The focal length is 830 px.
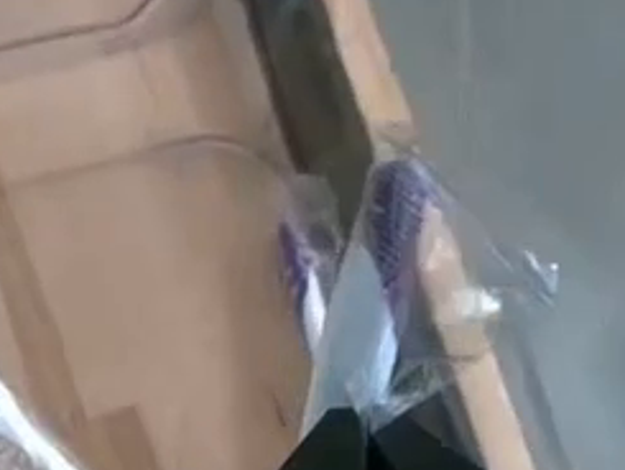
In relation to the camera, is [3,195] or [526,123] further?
[526,123]

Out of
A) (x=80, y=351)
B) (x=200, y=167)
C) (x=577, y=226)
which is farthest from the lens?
(x=577, y=226)

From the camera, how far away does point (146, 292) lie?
0.231 meters

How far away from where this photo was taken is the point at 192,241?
0.238m

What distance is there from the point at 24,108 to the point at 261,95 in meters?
0.068

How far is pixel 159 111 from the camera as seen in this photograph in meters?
0.244

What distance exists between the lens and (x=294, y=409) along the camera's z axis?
236mm

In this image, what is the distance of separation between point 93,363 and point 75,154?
0.059 m

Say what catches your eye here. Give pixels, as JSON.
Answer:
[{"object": "clear bin", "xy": [100, 218]}, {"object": "purple toothbrush", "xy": [386, 241]}]

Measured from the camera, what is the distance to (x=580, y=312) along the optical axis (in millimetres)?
1255

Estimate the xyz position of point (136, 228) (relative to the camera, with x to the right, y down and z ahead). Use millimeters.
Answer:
(-50, -2, 235)

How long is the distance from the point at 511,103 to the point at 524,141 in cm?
6.2

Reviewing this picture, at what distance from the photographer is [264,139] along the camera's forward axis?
0.826 feet

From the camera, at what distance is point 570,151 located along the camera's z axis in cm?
131.3

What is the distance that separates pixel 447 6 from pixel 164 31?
3.694ft

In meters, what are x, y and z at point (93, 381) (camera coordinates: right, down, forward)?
(-0.059, 0.039, 0.220)

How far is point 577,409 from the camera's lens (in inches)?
47.97

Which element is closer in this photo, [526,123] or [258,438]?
[258,438]
